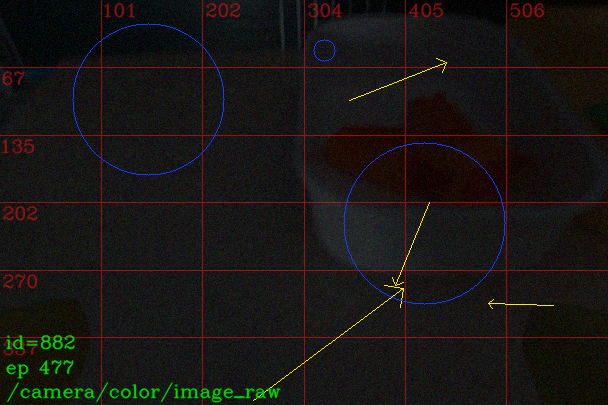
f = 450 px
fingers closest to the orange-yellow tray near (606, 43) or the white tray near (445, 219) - The white tray.
